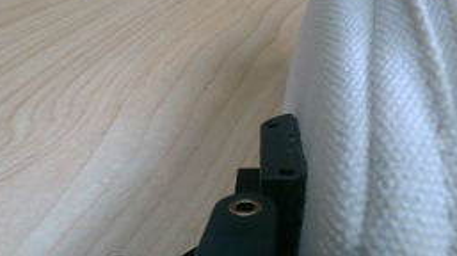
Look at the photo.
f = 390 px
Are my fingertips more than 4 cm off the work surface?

Yes

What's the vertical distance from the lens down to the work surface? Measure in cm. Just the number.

15.4

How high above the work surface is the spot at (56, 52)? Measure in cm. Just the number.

0.0

